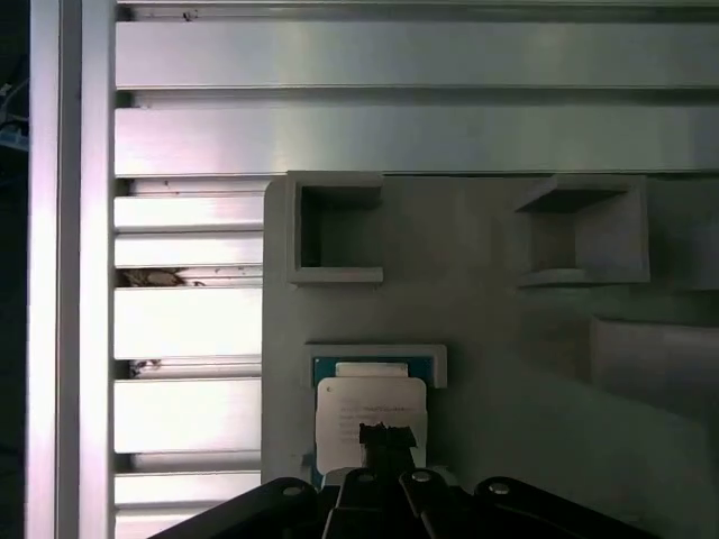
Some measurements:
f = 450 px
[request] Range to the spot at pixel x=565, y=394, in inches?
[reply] 7.5 inches.
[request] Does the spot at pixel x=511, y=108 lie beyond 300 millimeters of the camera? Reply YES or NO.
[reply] NO.
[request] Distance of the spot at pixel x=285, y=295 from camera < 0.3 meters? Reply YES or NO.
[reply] YES.
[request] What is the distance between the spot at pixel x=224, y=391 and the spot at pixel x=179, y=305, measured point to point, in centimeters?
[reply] 4.2 centimeters.
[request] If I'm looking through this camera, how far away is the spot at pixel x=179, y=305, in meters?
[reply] 0.192 meters.
